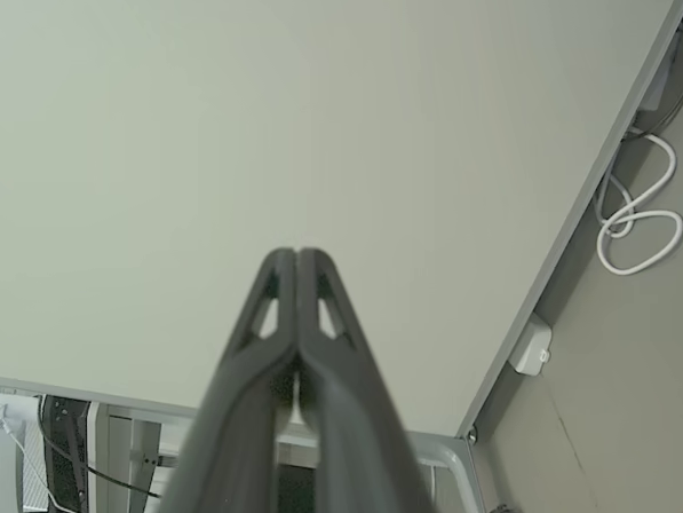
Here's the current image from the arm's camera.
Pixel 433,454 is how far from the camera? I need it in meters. 1.043
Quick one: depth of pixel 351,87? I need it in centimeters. 69.2
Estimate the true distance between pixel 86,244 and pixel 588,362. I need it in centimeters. 75.4
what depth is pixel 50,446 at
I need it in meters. 1.111
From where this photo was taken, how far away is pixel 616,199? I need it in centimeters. 83.9
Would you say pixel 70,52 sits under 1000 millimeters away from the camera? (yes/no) yes
